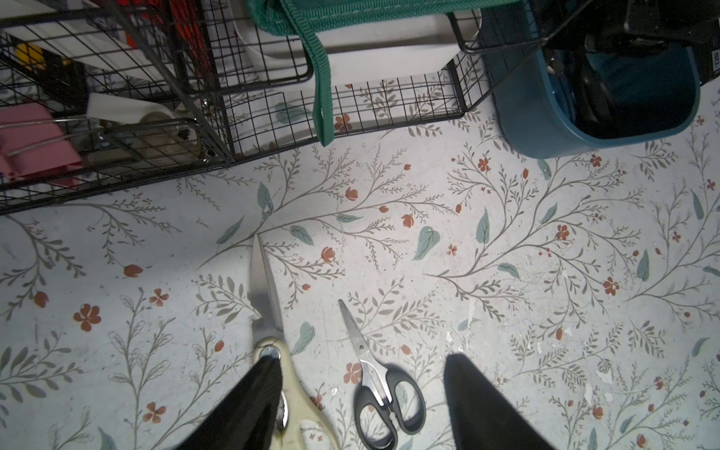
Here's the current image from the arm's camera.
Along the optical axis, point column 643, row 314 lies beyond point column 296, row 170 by 51 mm.
